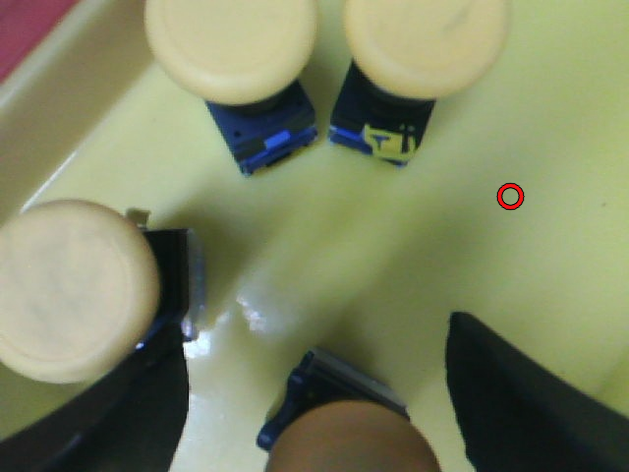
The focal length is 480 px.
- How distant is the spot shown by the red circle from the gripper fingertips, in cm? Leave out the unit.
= 10.6
